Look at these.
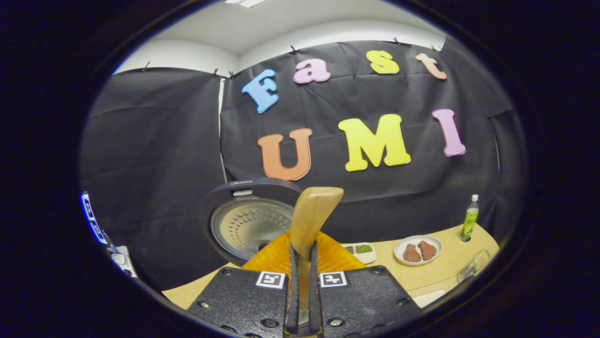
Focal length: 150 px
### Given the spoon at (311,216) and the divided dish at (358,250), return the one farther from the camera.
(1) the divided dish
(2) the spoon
1

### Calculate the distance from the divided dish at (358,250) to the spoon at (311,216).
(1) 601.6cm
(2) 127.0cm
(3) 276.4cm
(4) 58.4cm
4

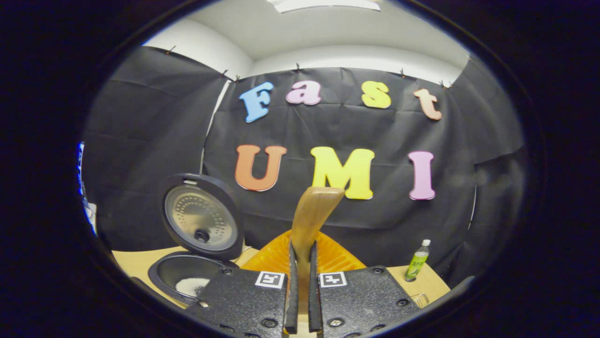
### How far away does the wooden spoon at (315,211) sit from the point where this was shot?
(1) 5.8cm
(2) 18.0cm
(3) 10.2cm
3

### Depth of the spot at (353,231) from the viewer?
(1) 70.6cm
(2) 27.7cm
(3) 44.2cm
1

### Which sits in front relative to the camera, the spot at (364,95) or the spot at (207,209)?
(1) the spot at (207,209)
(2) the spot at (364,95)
1

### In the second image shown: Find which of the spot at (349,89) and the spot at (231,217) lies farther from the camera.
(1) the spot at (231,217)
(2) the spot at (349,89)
2

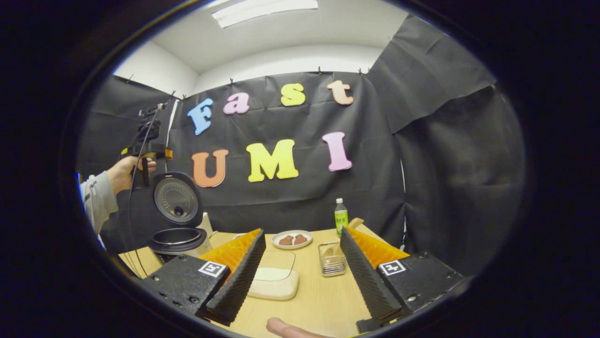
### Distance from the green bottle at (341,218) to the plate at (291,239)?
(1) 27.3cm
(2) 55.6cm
1

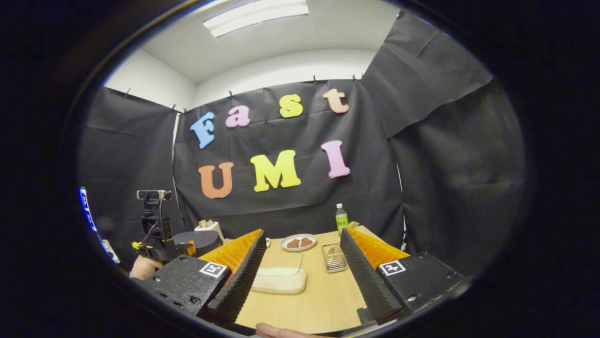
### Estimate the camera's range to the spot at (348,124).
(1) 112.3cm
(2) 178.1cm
1

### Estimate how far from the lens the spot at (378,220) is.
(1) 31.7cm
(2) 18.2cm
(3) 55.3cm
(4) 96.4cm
4

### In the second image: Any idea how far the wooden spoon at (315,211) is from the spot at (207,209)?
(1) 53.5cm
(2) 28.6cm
2

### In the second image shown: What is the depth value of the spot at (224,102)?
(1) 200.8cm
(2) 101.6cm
2

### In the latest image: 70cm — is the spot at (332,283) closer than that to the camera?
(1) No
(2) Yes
2

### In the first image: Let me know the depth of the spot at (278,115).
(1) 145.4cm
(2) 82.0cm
2

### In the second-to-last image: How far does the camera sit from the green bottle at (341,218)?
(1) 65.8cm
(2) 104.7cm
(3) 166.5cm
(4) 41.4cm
1

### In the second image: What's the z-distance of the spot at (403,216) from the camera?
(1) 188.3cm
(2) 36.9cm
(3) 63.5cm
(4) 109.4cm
3

